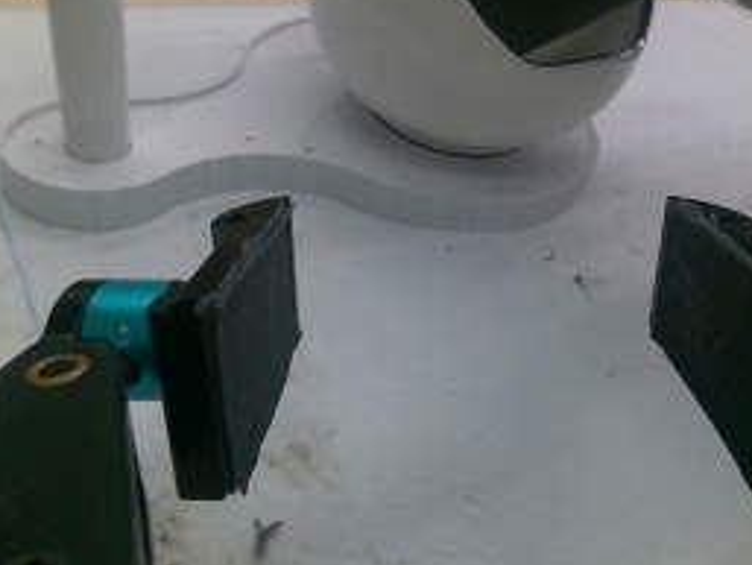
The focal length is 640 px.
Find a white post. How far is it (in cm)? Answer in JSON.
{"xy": [92, 121], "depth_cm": 19.9}
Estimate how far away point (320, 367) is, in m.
0.181
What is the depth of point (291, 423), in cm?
16.6
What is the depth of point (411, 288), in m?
0.215
